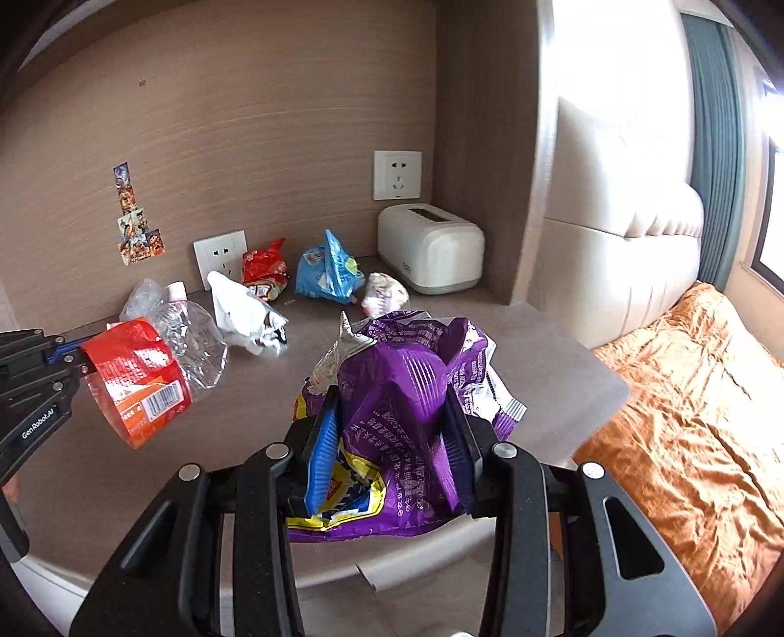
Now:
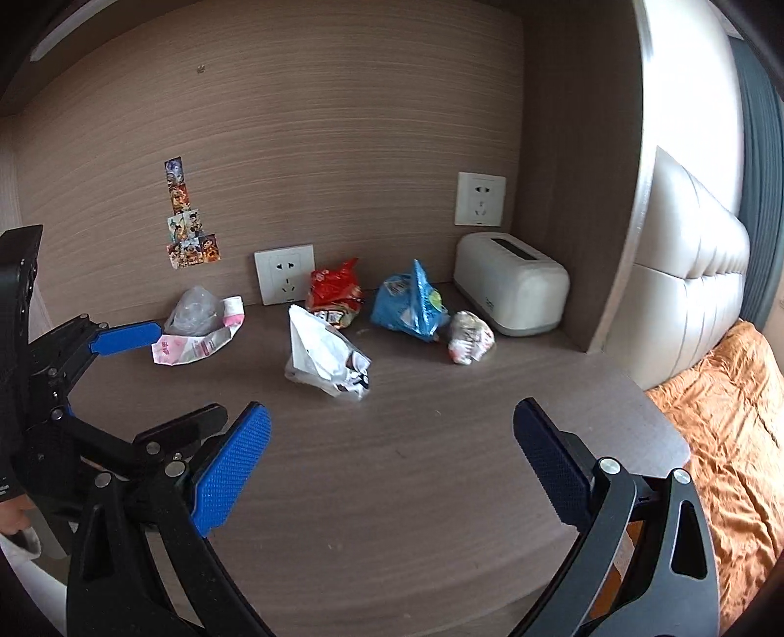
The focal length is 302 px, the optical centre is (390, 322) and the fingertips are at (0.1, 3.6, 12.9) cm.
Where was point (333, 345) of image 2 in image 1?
[252, 307]
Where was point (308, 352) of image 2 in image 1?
[228, 313]
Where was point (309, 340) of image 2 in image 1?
[228, 303]
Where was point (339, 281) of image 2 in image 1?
[267, 260]
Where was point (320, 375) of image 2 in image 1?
[239, 332]
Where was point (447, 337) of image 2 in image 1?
[362, 297]
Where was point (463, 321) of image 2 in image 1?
[376, 281]
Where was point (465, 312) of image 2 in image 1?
[378, 274]
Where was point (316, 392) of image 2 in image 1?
[242, 353]
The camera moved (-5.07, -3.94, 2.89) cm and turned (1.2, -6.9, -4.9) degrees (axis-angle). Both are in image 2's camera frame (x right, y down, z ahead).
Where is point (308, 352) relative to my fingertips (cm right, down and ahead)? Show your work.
Match in image 1: (228, 313)
Lens distortion: too large to triangulate
Estimated depth ~ 23.6 cm
Right of the camera ~ -6.6 cm
Down from the camera ~ 2.4 cm
Offset = (right, down, depth) - fingertips = (-6.6, 2.4, 23.6) - (0.1, 3.6, 12.9) = (-6.7, -1.2, 10.7) cm
Would closing now pinch that exact spot? no
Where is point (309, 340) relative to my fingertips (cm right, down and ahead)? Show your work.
Match in image 1: (228, 303)
Lens distortion: too large to triangulate
Estimated depth ~ 23.9 cm
Right of the camera ~ -6.6 cm
Down from the camera ~ 1.5 cm
Offset = (right, down, depth) - fingertips = (-6.6, 1.5, 23.9) - (0.1, 3.6, 12.9) = (-6.7, -2.1, 11.0) cm
Would closing now pinch that exact spot? no
